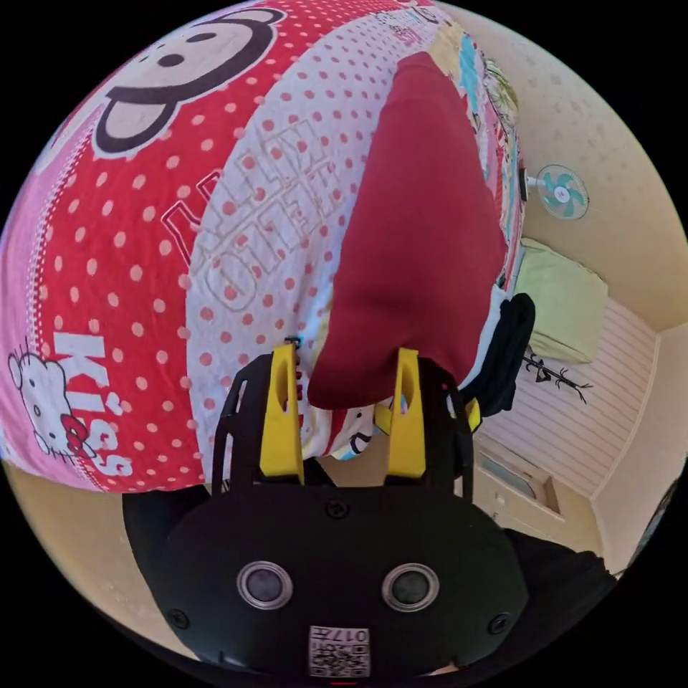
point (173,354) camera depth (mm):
76
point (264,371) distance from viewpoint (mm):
96
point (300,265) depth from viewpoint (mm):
110
